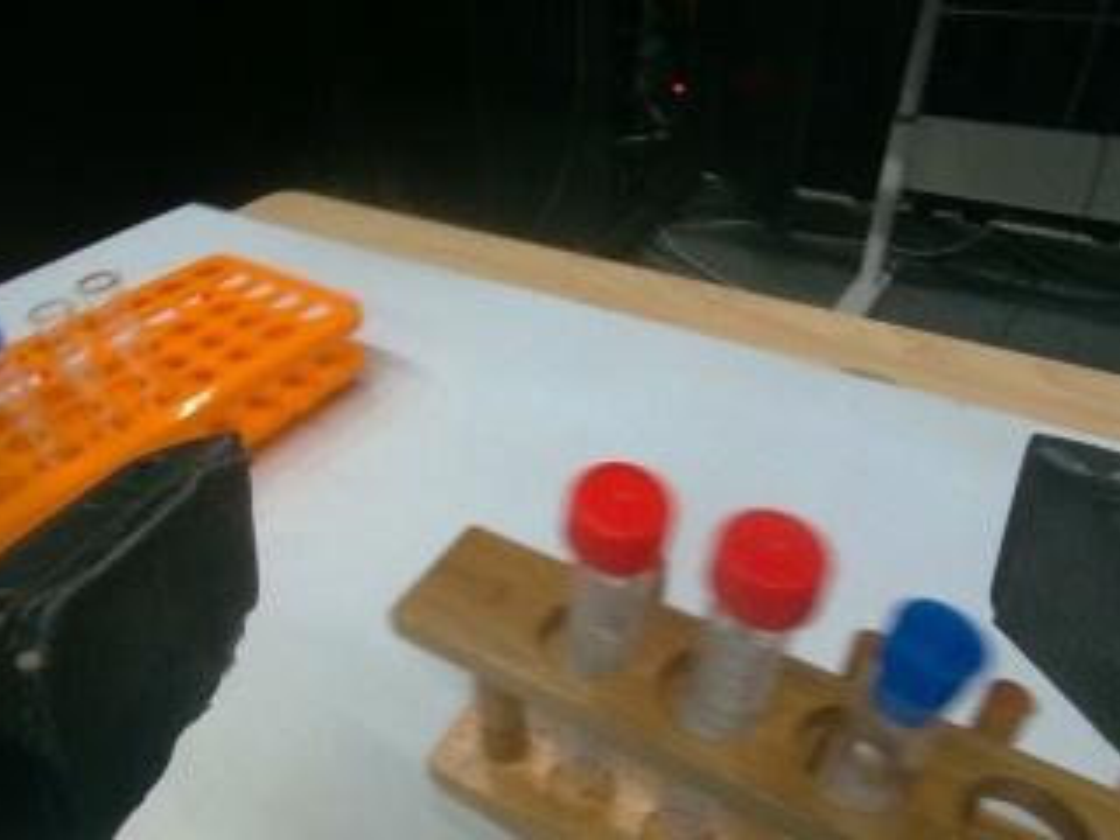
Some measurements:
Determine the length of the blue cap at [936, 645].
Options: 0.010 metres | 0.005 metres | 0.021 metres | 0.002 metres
0.021 metres
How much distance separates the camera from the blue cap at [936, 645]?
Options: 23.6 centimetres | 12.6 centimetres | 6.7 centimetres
12.6 centimetres
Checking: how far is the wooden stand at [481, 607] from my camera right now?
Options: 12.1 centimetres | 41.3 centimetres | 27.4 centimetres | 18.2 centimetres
18.2 centimetres
